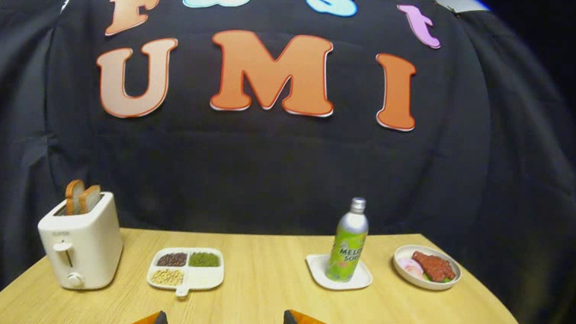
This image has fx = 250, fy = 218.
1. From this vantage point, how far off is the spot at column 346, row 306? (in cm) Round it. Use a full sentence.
The camera sees the spot at column 346, row 306 at a depth of 39 cm.
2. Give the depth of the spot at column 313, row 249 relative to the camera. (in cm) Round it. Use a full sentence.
The spot at column 313, row 249 has a depth from the camera of 64 cm.
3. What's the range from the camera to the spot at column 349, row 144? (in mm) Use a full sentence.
From the lens, the spot at column 349, row 144 is about 766 mm away.
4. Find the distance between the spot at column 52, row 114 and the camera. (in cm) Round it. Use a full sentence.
The spot at column 52, row 114 lies at roughly 57 cm from the camera.
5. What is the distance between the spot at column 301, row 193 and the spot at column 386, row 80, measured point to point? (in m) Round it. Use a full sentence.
The actual distance between the spot at column 301, row 193 and the spot at column 386, row 80 is close to 0.52 m.
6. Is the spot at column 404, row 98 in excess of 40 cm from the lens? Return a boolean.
True
